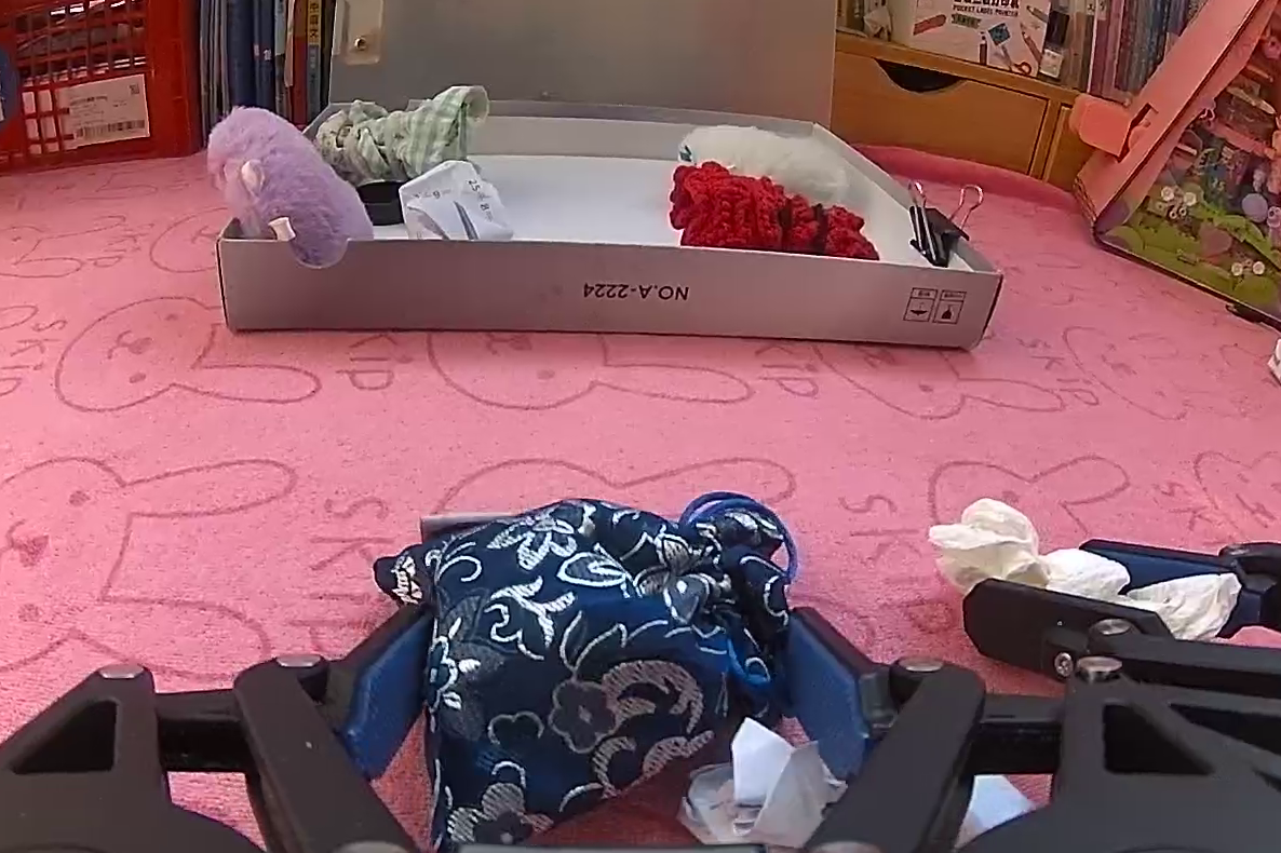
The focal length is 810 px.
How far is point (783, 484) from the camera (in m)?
0.230
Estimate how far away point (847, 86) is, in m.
0.516
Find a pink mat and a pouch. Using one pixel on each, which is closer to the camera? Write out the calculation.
Pink mat: pixel (71, 427), depth ~ 21.6 cm
Pouch: pixel (585, 652), depth ~ 12.7 cm
Comparison: 12.7 < 21.6
Closer to the camera: pouch
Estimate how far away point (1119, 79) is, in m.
0.552
